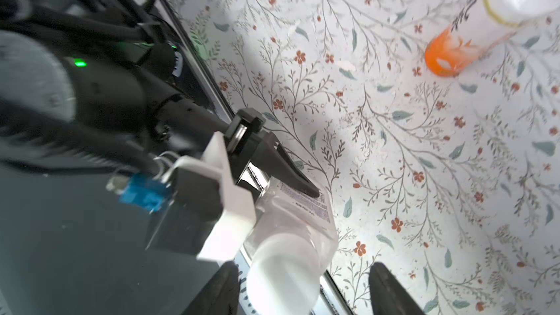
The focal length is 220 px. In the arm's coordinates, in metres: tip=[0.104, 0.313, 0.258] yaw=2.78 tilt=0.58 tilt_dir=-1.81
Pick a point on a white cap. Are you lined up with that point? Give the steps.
White cap: at (283, 279)
Spot straight below the gripper: (308, 257)
Error right in the picture ≈ -0.013 m
Error up in the picture ≈ -0.009 m
Picture right, in the arm's axes = (cos(yaw), sin(yaw)) = (cos(2.78), sin(2.78)) = (-0.935, 0.354)
Picture up, in the arm's axes = (-sin(yaw), cos(yaw)) = (-0.354, -0.935)
Move = error right * picture right + error up * picture up = -0.013 * (-0.935, 0.354) + (-0.009) * (-0.354, -0.935) = (0.015, 0.004) m
New position = tip + move = (0.104, 0.313) + (0.015, 0.004) = (0.119, 0.317) m
Distance to move = sqrt(0.015^2 + 0.004^2) = 0.016 m
Lined up (within 0.02 m)? 0.016 < 0.02, so yes
